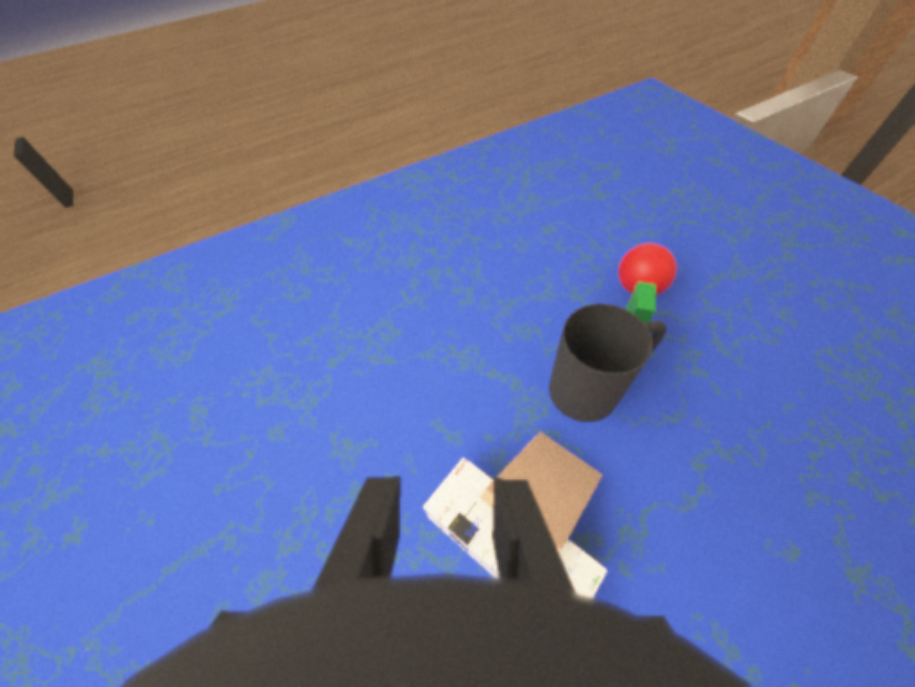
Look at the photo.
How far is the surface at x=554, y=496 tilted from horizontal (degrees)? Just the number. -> 33
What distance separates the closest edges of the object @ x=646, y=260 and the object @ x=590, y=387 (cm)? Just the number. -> 7.8
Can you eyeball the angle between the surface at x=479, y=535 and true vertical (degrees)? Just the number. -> 90
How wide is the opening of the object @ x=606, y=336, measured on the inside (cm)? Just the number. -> 7.1
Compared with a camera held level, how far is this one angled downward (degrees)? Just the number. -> 56
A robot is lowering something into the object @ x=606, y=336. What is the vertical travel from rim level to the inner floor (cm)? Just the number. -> 9.1
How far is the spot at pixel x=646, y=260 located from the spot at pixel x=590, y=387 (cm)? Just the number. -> 18.7
